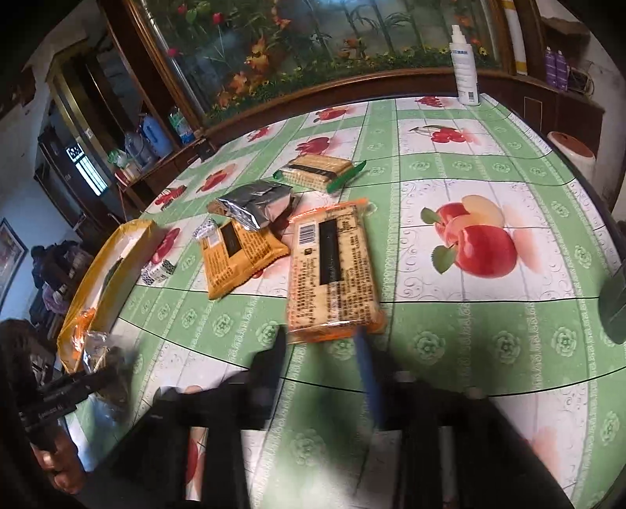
The direct distance between the silver packet at (255, 204) and the orange-edged cracker packet at (331, 296) works out to 11.8 cm.
The orange-edged cracker packet at (331, 296) has a width of 5.5 cm.
Looking at the orange-edged cracker packet at (331, 296) and the silver packet at (255, 204), the camera sits closer to the orange-edged cracker packet.
